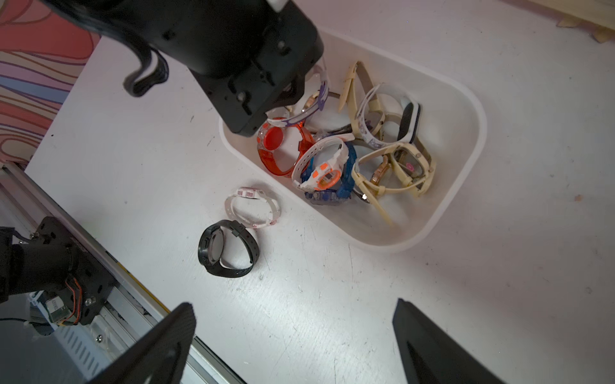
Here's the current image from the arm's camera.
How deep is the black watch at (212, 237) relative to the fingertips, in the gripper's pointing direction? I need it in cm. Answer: ~14.0 cm.
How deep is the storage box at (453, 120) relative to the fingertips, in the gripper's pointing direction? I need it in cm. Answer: ~15.7 cm.
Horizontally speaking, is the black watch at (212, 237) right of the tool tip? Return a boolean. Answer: False
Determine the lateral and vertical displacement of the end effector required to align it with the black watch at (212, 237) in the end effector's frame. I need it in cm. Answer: 10.4 cm left; 7.0 cm down.
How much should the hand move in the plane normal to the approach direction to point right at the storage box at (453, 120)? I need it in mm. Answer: 150 mm right; 51 mm up.
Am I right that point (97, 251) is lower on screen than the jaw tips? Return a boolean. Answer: False.
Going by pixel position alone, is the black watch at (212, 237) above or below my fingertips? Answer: Above.
